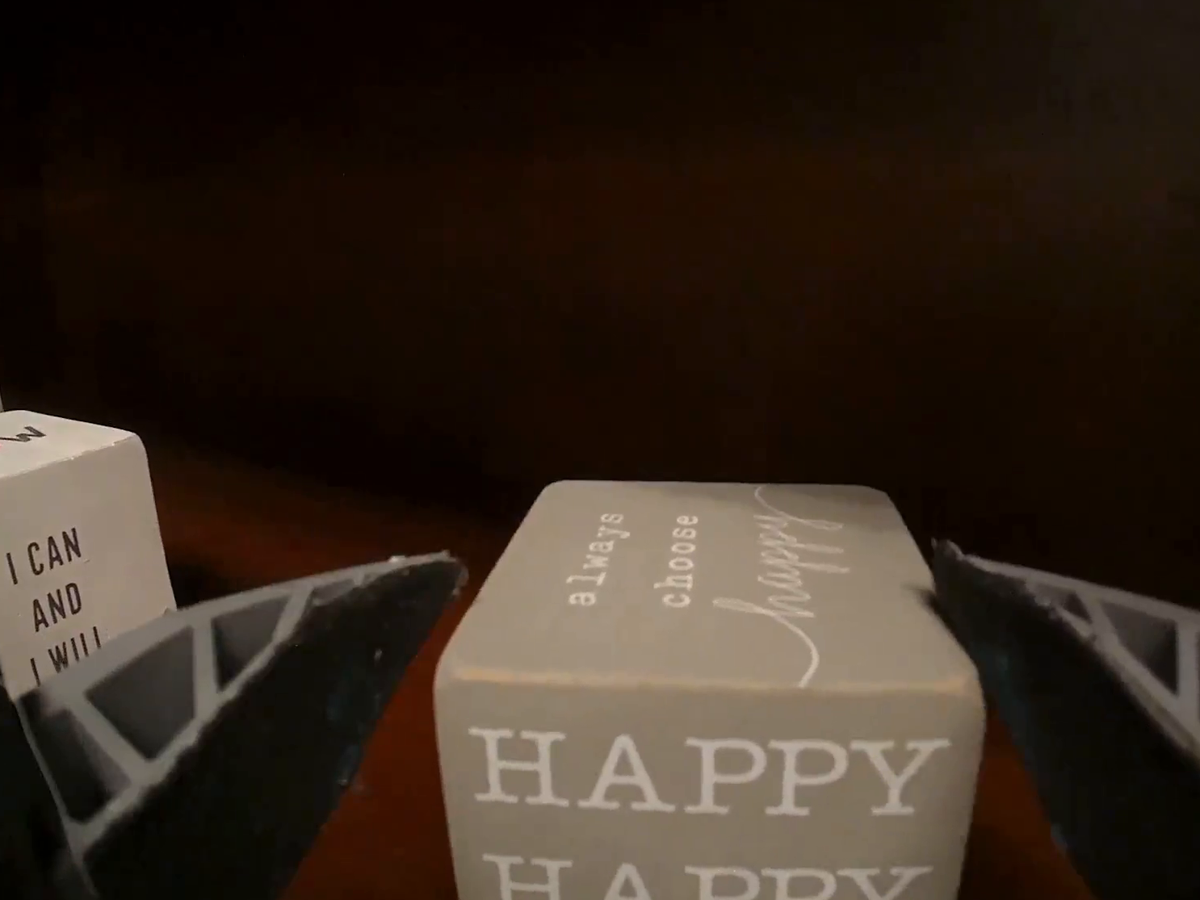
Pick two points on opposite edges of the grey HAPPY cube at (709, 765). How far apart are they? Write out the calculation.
Physical span ≈ 7.0 cm
Endpoints: (440, 761), (977, 770)
Span in pixels = √((977 − 440)² + (770 − 761)²) = 537 px
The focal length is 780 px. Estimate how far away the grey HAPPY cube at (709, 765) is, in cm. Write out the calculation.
Depth = focal length × physical span ÷ span in pixels = 780 × 7.0 ÷ 537 = 10.2 cm
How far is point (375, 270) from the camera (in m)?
0.416
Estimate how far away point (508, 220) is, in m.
0.368
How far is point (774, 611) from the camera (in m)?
0.112
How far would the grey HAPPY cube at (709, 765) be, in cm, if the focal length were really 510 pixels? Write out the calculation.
Depth = focal length × physical span ÷ span in pixels = 510 × 7.0 ÷ 537 = 6.6 cm
